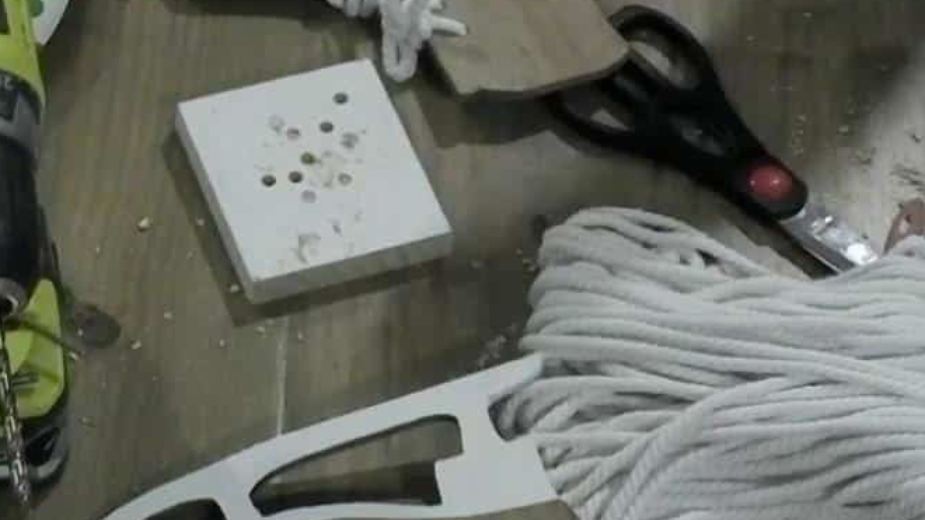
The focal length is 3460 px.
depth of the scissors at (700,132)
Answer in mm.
1469 millimeters

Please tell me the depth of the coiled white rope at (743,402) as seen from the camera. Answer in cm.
135.4 centimeters

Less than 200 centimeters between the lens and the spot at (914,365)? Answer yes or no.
yes

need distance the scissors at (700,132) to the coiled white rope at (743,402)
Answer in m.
0.153 meters

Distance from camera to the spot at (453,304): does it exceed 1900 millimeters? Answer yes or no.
no

